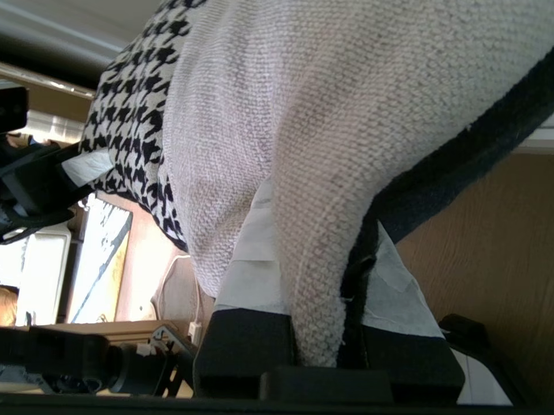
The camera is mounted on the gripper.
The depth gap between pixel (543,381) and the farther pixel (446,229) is 0.157 meters.
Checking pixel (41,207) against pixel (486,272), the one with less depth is pixel (41,207).
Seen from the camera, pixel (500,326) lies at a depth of 0.647 meters.
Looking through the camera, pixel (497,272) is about 0.663 meters away.
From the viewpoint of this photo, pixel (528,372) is 0.604 meters away.
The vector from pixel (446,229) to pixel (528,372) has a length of 0.273 meters.
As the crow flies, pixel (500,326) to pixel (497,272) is 0.093 meters.
